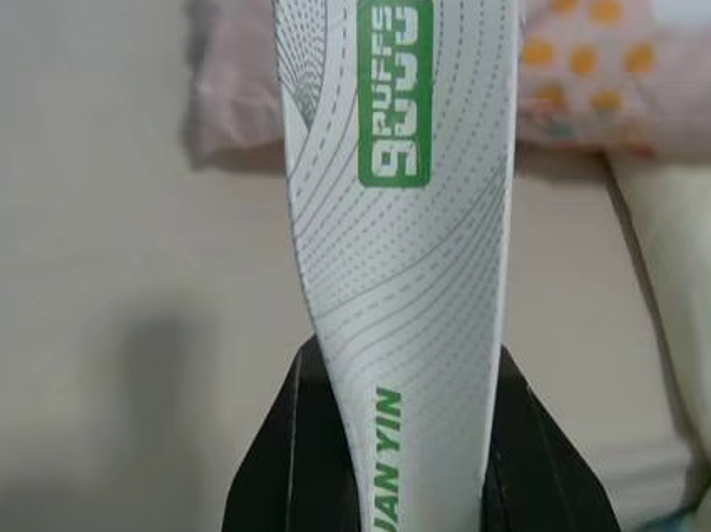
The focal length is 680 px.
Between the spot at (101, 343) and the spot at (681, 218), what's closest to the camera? spot at (101, 343)
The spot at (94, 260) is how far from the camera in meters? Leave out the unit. 0.349
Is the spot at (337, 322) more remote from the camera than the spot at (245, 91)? No
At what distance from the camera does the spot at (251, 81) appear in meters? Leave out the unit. 0.342
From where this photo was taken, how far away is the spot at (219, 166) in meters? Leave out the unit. 0.381
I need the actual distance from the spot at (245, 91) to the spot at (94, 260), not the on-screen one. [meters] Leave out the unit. 0.117
